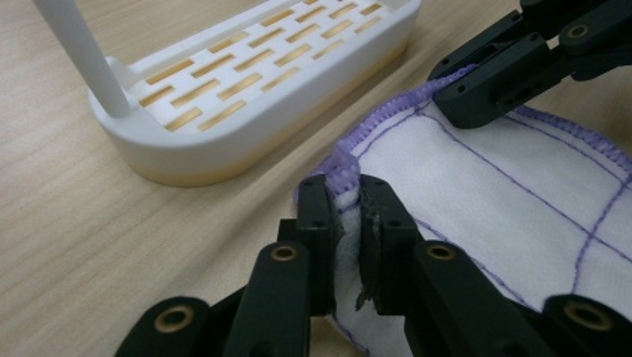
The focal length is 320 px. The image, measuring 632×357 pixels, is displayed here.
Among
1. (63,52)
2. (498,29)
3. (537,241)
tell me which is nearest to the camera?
(537,241)

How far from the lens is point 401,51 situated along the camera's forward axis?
0.564ft

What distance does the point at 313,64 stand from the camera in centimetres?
12.8

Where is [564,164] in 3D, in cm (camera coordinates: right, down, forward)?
(9.2, -0.5, 11.9)

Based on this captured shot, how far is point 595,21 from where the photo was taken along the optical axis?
9.9cm

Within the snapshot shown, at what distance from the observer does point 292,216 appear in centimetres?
11.8

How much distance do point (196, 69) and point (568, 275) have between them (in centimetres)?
15.4

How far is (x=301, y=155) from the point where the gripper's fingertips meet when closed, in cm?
3.1

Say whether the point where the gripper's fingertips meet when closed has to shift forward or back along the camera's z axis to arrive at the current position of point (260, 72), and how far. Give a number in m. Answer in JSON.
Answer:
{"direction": "forward", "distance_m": 0.028}

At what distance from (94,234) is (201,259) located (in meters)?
0.038

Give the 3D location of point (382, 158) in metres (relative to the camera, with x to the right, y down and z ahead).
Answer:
(0.024, -0.007, 0.116)

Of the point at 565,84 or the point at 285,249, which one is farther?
the point at 565,84

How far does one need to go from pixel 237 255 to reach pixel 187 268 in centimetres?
1.7

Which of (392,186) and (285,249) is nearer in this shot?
(285,249)

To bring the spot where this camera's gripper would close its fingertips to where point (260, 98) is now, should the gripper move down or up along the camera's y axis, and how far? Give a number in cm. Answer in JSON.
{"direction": "up", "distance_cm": 3.6}

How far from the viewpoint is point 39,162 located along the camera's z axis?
0.123m

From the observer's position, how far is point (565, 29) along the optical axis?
0.104 m

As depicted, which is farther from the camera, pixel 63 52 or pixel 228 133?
pixel 63 52

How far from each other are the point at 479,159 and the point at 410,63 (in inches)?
3.10

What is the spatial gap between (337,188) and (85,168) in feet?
0.323

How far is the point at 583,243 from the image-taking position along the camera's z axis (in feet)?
0.325

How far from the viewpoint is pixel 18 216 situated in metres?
0.111

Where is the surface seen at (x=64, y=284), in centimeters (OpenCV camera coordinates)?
(-7.8, 3.3, 10.0)

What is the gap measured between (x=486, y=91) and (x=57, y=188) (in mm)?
162

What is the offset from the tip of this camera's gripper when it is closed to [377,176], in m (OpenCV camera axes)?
(0.012, -0.008, -0.002)

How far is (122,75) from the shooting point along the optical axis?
0.125 metres

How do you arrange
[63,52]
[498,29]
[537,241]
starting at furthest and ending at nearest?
[63,52]
[498,29]
[537,241]
